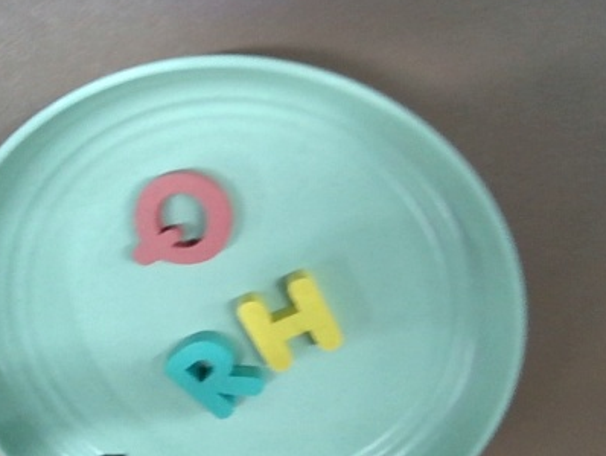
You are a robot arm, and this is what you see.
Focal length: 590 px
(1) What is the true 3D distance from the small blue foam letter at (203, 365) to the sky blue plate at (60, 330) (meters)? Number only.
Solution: 0.056
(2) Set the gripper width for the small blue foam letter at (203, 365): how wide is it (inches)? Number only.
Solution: 1.2
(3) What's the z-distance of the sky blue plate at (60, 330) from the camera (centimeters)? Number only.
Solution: 22.5
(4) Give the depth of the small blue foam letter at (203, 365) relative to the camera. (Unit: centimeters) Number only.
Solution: 22.8
